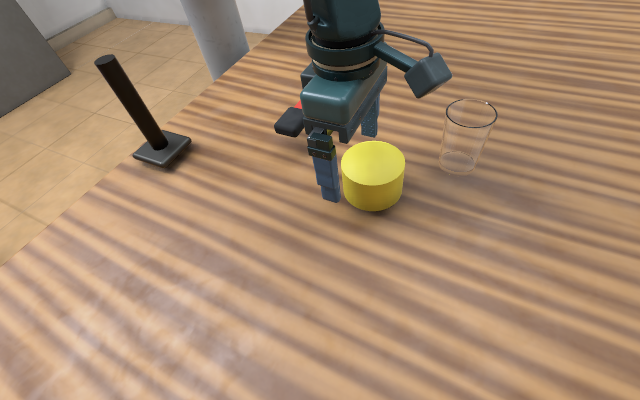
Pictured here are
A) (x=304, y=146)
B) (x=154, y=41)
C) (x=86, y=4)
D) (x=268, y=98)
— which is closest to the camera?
(x=304, y=146)

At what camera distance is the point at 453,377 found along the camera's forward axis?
28.4 cm

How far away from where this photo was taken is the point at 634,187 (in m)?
0.385

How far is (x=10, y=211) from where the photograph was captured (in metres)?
1.555

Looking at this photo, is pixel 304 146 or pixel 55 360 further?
pixel 304 146

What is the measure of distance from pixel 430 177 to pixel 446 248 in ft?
0.358

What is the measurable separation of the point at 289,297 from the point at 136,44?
3055mm

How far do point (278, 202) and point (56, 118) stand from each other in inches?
92.35

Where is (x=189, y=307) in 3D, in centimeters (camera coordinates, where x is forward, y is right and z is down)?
(35.6, -14.4, 11.8)

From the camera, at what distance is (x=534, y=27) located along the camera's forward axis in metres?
0.647

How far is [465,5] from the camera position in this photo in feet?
2.451

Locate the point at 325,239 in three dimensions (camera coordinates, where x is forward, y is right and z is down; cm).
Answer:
(39.1, 0.7, 4.8)

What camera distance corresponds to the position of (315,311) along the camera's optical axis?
1.103 ft

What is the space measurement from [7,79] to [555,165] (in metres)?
2.991

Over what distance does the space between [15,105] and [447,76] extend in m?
2.951

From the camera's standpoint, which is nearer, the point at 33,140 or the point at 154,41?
the point at 33,140

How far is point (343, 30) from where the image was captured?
255mm

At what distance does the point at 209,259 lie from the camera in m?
0.392

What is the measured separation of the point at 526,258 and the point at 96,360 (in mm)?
461

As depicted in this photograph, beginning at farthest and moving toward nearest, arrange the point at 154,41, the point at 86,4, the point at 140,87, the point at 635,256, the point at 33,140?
the point at 86,4
the point at 154,41
the point at 140,87
the point at 33,140
the point at 635,256

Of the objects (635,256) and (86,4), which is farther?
(86,4)

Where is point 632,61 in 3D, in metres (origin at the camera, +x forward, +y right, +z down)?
(0.539, 0.521, -0.231)

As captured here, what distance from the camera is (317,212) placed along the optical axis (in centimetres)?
41.8
